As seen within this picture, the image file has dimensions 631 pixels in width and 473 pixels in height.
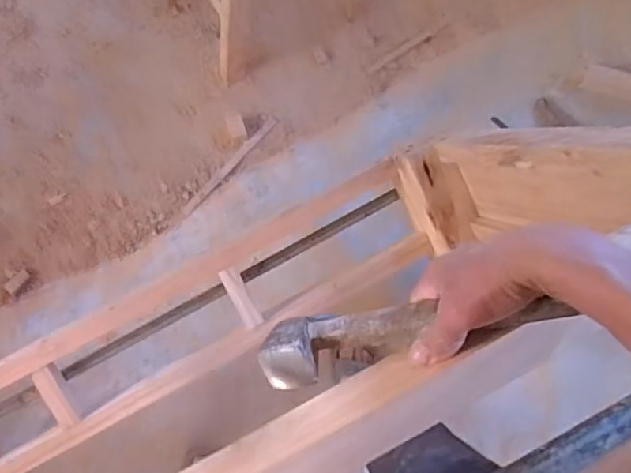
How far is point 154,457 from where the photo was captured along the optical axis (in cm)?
125.2

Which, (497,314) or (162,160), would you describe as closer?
(497,314)

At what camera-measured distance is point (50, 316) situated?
128.2cm

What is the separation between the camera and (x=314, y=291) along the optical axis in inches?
45.88

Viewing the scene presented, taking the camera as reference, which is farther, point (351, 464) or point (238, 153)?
point (238, 153)

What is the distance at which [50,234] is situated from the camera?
1387 millimetres

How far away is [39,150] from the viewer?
1.427 meters

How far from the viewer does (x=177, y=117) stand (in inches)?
58.40

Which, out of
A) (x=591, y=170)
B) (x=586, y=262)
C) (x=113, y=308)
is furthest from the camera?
(x=113, y=308)

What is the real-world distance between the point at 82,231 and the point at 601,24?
1.394m

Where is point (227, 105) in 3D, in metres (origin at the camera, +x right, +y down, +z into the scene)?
(-0.232, -0.344, 1.491)

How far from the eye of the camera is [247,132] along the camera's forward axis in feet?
4.852

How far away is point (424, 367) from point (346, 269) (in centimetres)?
77.4

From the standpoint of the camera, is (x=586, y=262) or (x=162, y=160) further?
(x=162, y=160)

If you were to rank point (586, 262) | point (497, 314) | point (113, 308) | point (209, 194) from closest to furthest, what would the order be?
point (586, 262), point (497, 314), point (113, 308), point (209, 194)

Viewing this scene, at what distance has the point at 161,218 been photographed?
4.613ft

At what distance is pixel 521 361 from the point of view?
1.258 meters

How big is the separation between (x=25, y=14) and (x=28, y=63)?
0.529ft

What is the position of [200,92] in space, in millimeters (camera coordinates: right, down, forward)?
(-308, -382, 1500)

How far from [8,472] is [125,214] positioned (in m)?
0.629

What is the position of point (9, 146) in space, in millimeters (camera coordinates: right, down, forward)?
(-811, -238, 1430)

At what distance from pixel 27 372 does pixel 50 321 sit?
0.257 metres

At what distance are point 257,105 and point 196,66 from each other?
0.650 ft
